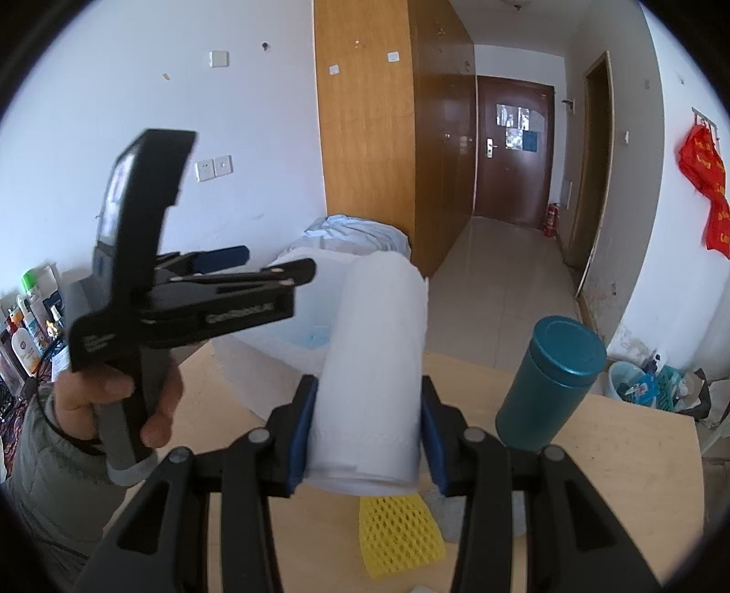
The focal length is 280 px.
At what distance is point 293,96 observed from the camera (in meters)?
1.12

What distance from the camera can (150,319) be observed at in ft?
0.29

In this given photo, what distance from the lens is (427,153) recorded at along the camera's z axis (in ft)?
4.63

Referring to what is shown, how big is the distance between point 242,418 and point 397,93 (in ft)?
4.89

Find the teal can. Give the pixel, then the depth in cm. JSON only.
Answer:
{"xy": [547, 383], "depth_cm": 20.9}

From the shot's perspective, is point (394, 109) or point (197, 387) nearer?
point (197, 387)

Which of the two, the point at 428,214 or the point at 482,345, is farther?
the point at 428,214

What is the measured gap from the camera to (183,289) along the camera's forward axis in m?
0.11

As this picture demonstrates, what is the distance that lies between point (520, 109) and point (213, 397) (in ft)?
13.03

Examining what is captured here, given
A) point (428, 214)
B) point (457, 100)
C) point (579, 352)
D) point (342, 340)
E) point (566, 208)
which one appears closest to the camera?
point (342, 340)

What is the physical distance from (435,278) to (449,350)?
2.625ft

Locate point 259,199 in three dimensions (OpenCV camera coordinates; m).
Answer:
(-0.506, -0.532, 1.200)

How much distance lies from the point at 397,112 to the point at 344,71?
1.349 ft

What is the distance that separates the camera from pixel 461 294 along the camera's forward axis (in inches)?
75.24

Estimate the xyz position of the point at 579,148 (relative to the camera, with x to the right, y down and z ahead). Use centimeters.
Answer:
(211.2, -159.4, 178.9)

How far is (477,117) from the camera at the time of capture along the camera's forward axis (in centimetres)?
274.1

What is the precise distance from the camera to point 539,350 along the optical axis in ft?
0.70

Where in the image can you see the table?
[639, 456]

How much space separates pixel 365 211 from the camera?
1.58 m

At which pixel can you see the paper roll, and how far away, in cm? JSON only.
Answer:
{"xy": [374, 365], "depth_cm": 9.9}
